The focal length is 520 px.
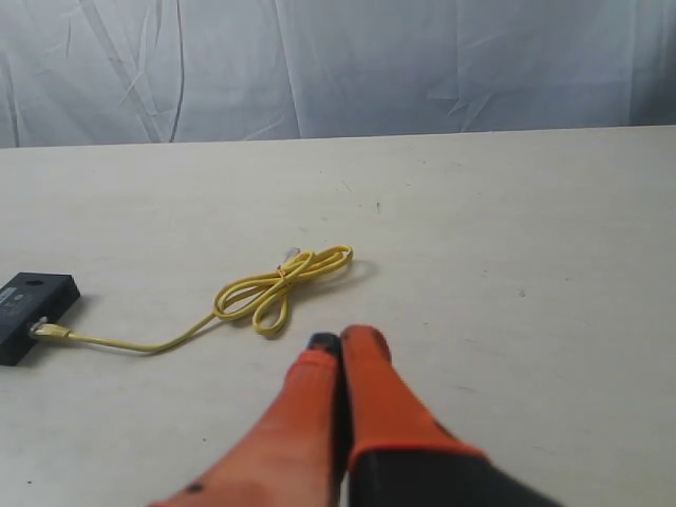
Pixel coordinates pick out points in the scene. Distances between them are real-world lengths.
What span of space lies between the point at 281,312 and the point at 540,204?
0.265 m

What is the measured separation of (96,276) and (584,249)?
424mm

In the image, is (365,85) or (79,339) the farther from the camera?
(365,85)

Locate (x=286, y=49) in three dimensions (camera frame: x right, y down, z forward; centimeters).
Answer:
(-7.1, -26.1, 74.7)

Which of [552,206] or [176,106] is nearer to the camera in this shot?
[552,206]

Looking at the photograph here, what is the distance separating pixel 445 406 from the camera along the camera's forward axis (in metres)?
0.317

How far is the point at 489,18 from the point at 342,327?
476 mm

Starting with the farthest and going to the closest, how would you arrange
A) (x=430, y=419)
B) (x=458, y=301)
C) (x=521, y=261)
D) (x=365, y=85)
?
(x=365, y=85), (x=521, y=261), (x=458, y=301), (x=430, y=419)

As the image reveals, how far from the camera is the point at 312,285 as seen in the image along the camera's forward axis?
0.429m

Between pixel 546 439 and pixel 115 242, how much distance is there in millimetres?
424

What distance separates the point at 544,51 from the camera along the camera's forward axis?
0.666 m

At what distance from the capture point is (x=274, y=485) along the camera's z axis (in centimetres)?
6.3

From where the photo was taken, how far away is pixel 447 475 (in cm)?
6.4

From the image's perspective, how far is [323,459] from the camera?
0.229 feet

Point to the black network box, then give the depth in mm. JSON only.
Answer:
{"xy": [33, 314], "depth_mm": 406}

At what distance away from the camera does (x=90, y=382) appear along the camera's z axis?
368mm

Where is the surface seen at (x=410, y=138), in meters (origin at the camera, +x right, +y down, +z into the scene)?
(0.092, -0.116, 0.652)

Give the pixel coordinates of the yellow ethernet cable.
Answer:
[278, 288]

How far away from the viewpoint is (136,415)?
339mm
